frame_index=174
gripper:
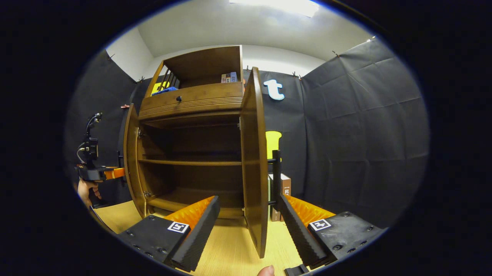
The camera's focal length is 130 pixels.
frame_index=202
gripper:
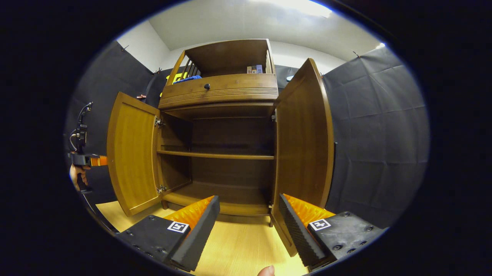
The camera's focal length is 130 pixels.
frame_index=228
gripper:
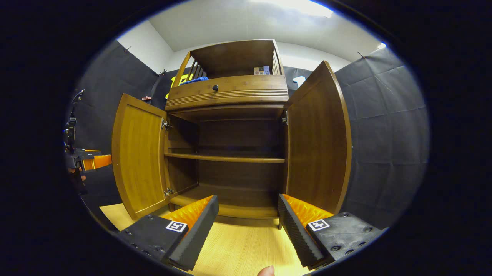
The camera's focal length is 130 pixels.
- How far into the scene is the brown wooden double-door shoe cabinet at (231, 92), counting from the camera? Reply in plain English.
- Close to 46.1 centimetres.
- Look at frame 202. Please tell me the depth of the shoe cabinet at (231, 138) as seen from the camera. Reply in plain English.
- About 75.2 centimetres.
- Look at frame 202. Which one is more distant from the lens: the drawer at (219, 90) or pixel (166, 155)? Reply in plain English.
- Pixel (166, 155) sits farther back.
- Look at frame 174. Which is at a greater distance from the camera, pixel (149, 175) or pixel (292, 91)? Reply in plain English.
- Pixel (292, 91) is further.
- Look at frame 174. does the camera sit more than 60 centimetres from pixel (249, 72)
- yes
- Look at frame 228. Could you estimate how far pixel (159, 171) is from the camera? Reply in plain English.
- 44.0 centimetres, roughly.
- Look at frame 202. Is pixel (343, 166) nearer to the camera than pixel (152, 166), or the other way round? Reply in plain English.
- Going with pixel (152, 166).
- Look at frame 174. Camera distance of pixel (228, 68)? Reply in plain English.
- 82.3 centimetres or so.
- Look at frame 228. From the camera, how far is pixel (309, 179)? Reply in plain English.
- Estimated at 24.0 centimetres.
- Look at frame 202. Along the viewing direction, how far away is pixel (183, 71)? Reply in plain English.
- Maybe 65.4 centimetres.
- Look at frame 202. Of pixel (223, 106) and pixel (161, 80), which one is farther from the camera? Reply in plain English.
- Pixel (161, 80) is the farther one.
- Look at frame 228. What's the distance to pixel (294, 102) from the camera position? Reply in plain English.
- Around 33.8 centimetres.
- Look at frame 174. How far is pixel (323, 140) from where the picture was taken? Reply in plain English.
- That's 90.6 centimetres.
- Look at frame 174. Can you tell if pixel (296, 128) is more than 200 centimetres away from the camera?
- no
